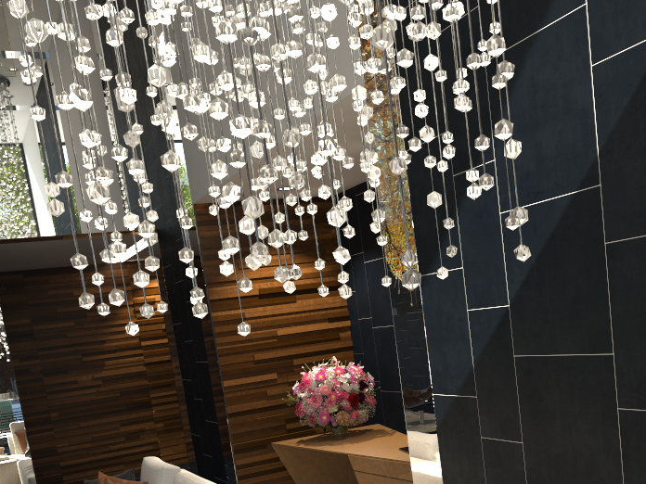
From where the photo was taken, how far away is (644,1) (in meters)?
2.55

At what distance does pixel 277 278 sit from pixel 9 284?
29.7ft

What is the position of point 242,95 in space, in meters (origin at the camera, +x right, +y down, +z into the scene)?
(-0.24, -0.42, 2.60)

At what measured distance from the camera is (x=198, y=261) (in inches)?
280

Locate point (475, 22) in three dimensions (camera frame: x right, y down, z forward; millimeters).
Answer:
(584, -804, 3311)

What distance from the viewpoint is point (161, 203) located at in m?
8.00

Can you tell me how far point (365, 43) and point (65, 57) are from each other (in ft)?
16.0

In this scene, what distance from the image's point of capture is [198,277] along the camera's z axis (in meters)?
7.17

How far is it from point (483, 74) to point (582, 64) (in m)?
0.55

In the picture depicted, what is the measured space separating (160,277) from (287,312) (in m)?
1.80

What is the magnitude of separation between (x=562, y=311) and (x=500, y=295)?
1.21 feet

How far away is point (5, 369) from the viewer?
24.7 ft

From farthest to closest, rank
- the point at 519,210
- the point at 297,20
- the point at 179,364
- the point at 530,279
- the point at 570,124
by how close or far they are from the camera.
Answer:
1. the point at 179,364
2. the point at 530,279
3. the point at 570,124
4. the point at 519,210
5. the point at 297,20

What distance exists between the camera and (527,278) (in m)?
3.07

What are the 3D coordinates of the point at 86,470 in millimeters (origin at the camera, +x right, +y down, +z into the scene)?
(-3142, 2968, 10395)

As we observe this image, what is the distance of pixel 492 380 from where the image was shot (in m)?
3.30

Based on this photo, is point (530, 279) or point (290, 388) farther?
point (290, 388)

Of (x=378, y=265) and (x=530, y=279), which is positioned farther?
(x=378, y=265)

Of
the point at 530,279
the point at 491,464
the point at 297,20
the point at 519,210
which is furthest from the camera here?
the point at 491,464

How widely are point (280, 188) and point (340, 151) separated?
4133 mm

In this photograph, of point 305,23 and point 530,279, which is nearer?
point 530,279

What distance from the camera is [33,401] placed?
10267 millimetres

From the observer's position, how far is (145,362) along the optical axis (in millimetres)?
10906
